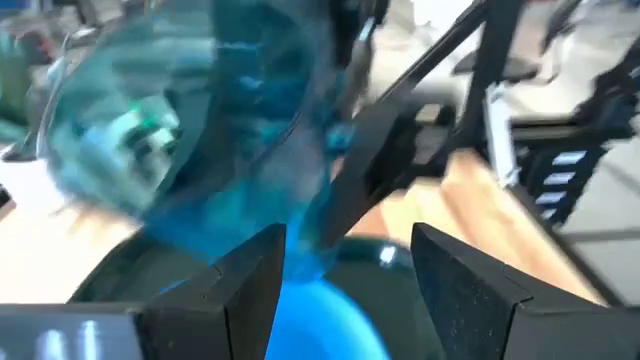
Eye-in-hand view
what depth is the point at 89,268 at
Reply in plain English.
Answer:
Estimated at 36.4 centimetres.
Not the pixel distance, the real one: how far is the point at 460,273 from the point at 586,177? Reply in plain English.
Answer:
They're about 70.0 centimetres apart.
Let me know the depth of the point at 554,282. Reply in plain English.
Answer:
I'd estimate 33.0 centimetres.
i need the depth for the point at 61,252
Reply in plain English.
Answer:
The camera is 38.5 centimetres from the point at 61,252.
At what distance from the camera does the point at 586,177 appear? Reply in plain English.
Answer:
About 60.1 centimetres.
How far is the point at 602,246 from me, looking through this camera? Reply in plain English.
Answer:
Its depth is about 138.3 centimetres.
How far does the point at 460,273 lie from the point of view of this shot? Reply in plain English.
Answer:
Maybe 7.6 centimetres.
